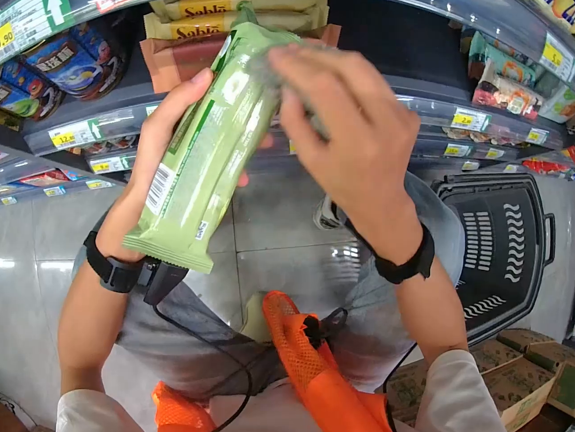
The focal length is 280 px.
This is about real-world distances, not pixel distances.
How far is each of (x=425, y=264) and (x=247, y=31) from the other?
0.796 feet

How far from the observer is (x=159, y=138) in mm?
173

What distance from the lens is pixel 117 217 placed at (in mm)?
193

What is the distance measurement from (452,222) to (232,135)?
0.298 metres

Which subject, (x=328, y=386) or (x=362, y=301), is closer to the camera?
(x=328, y=386)

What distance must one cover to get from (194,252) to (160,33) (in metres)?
0.236

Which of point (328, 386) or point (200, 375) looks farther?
point (200, 375)

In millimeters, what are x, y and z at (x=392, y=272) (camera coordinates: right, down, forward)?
(101, 53, 246)

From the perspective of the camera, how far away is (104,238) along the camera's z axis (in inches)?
7.91

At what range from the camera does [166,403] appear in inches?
12.18

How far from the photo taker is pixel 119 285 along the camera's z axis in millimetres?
216

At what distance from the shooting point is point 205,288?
76.1 cm

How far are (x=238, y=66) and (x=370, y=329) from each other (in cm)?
37.8

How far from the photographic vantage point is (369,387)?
1.286 feet

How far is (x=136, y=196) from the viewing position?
0.186 meters

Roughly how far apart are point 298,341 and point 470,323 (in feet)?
1.627

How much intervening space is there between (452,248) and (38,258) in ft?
3.820

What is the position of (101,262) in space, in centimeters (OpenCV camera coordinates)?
(-16.7, 4.2, 20.4)

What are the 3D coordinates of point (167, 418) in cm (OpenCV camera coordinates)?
(-15.2, 27.1, 26.6)

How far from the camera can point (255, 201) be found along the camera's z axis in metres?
0.776
